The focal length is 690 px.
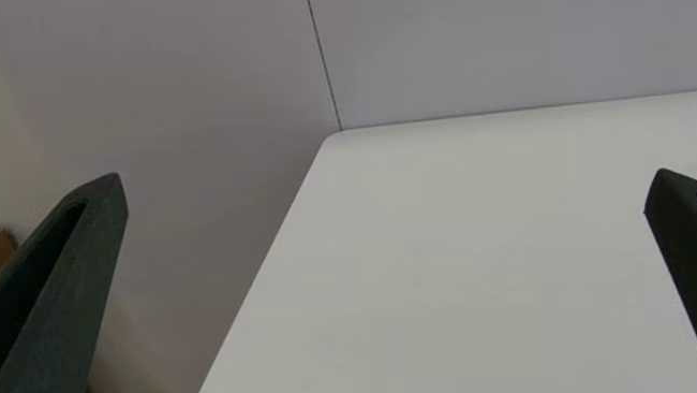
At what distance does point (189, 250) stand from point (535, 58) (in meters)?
0.546

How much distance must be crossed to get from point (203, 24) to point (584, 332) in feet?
1.774

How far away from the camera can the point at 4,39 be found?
847mm

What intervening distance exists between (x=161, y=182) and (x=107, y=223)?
0.845 m

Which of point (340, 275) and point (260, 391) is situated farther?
point (340, 275)

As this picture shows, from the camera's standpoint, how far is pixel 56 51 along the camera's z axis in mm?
845

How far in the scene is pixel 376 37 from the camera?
2.491 feet

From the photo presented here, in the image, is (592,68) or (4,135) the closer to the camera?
(592,68)

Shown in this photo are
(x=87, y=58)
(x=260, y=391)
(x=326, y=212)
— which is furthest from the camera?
(x=87, y=58)

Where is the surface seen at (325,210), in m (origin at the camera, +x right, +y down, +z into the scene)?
(-0.023, 0.015, 0.671)

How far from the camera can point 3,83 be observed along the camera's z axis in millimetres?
971

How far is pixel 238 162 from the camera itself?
2.914ft

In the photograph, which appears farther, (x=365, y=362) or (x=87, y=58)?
(x=87, y=58)

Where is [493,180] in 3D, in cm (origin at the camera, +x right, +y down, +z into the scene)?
(13.6, -1.4, 65.2)

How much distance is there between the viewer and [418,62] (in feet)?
2.513

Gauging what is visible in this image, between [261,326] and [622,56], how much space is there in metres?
0.464

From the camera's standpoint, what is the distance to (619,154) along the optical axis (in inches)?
25.43

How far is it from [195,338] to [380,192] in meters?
0.553

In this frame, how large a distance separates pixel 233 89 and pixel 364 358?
1.468ft

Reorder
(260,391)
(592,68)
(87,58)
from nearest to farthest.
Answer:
(260,391)
(592,68)
(87,58)

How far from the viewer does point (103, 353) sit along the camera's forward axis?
1.262m

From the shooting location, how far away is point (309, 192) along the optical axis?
70.9cm

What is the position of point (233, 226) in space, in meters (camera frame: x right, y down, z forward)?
(-0.159, 0.041, 0.949)
